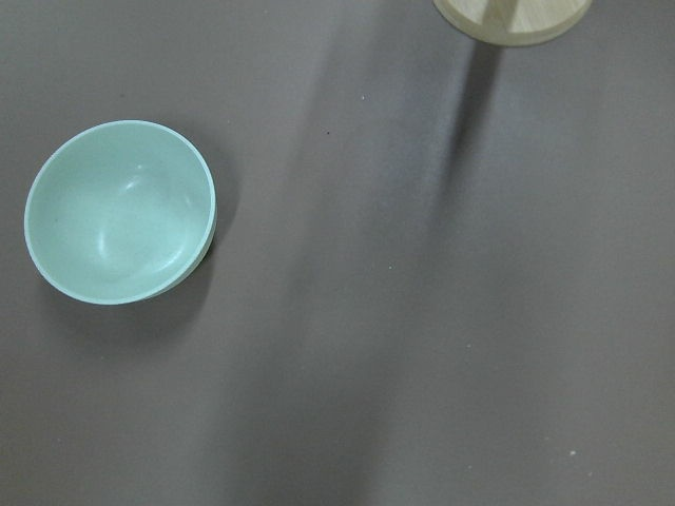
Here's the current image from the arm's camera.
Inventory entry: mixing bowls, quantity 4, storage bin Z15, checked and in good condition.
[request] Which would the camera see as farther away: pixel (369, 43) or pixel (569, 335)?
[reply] pixel (369, 43)
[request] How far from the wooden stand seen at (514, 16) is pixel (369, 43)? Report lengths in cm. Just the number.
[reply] 12.5
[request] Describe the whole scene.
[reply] An empty, pale mint-green bowl sits toward the left of a grey surface. At the top edge, right of center, part of a round, pale wooden object is visible. The rest of the surface is mostly bare, with long soft shadows across it.
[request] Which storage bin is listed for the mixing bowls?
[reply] The mixing bowls are listed in storage bin Z15.
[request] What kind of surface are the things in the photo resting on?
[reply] They are on a plain, smooth grey surface with a few tiny specks on it.
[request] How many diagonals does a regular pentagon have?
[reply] A regular pentagon has five diagonals.
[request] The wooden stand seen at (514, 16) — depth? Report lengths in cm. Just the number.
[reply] 41.6
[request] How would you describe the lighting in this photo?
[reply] The lighting is rather dim, with soft shadows and a few small reflections.
